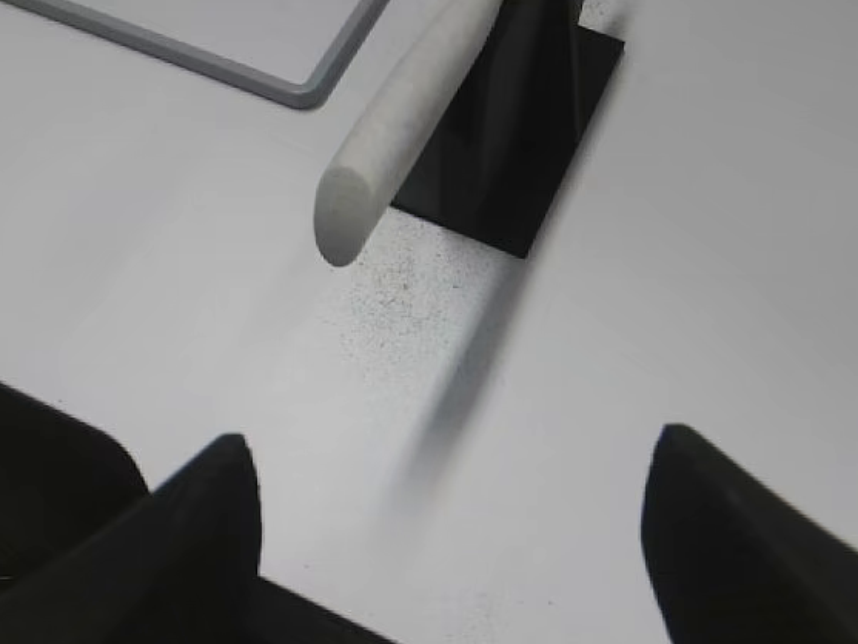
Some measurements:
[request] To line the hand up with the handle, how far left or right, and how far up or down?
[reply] 2.2 centimetres left; 2.7 centimetres up
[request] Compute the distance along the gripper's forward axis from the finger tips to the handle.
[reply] About 11.8 centimetres
